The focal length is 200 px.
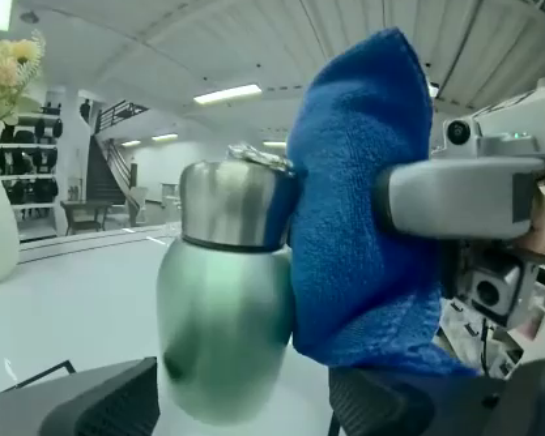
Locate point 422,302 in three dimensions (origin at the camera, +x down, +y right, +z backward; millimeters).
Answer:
(35, 70, -75)

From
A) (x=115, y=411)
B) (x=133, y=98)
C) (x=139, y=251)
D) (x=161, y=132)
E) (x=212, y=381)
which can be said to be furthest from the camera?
(x=161, y=132)

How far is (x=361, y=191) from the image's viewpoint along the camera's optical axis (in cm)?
7.9

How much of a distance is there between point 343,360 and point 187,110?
4.697 meters

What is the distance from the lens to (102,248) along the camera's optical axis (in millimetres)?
281

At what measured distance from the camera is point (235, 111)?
3.869m

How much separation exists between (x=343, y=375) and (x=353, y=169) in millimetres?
77

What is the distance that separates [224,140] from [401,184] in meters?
5.107

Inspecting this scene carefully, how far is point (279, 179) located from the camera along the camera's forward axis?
0.222ft

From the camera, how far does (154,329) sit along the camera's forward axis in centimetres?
13.7

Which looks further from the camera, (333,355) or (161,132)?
(161,132)

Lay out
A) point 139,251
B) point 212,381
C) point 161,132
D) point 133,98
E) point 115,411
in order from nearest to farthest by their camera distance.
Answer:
1. point 115,411
2. point 212,381
3. point 139,251
4. point 133,98
5. point 161,132

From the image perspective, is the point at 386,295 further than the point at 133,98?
No

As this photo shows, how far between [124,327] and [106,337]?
21mm

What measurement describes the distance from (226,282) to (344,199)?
5.6cm

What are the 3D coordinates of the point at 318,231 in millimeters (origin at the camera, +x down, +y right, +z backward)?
(6, 20, -85)

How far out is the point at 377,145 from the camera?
0.079 m

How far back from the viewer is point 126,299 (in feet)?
0.541

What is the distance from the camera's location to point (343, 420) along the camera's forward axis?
0.042 meters

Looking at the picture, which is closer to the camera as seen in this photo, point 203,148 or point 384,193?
point 384,193

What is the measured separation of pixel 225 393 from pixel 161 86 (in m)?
4.103

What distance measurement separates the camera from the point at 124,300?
0.530ft

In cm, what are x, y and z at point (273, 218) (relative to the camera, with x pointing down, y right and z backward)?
(0.0, 0.1, -7.0)
